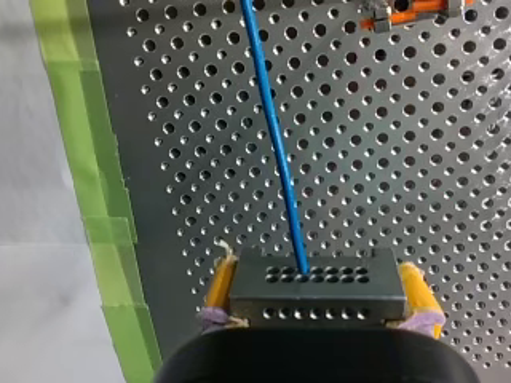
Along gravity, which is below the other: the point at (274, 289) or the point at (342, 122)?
The point at (342, 122).
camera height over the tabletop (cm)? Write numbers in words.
Thirty-five centimetres.
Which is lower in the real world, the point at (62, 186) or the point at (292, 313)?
The point at (62, 186).
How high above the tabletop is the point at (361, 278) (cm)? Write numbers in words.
Twenty-five centimetres.
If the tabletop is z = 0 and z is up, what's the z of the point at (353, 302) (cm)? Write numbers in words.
Twenty-six centimetres.
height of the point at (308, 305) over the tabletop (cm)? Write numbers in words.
Twenty-six centimetres.
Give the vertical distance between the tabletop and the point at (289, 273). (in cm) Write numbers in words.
Twenty-five centimetres.
